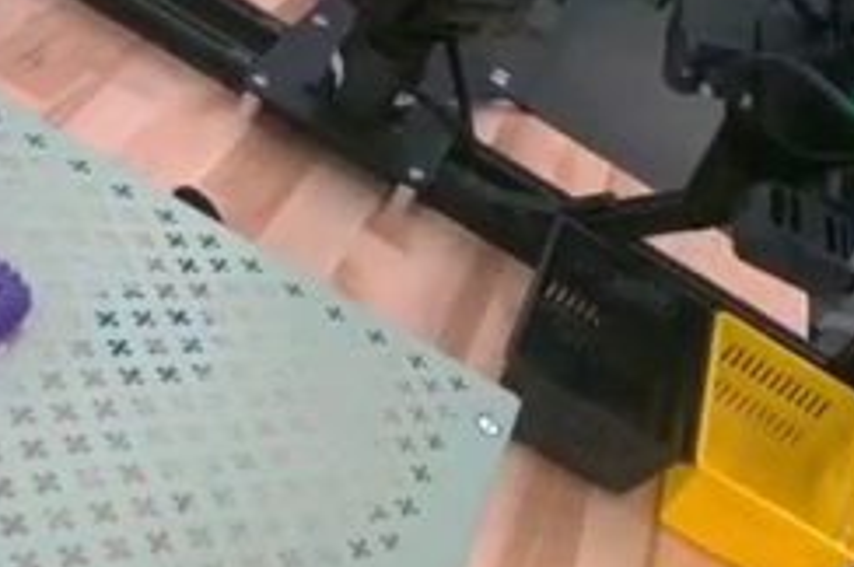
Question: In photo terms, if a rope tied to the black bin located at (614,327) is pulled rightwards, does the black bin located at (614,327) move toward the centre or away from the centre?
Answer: away from the centre

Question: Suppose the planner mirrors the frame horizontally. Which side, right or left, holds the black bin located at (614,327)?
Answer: left

